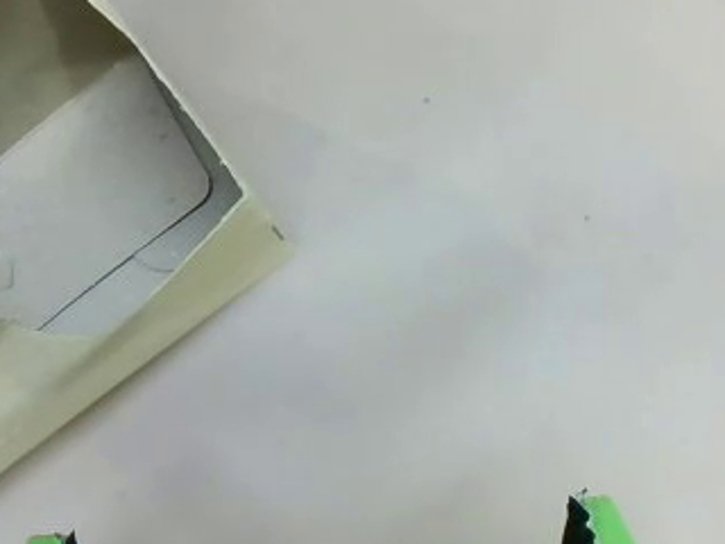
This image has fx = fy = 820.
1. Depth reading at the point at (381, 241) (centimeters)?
24.3 centimeters.
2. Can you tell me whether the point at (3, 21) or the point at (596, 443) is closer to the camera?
The point at (3, 21).
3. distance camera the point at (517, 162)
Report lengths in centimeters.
24.4 centimeters.
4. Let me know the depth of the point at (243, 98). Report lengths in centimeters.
25.0 centimeters.
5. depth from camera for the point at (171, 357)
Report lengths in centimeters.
24.1 centimeters.
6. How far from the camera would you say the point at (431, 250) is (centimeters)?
24.2 centimeters.
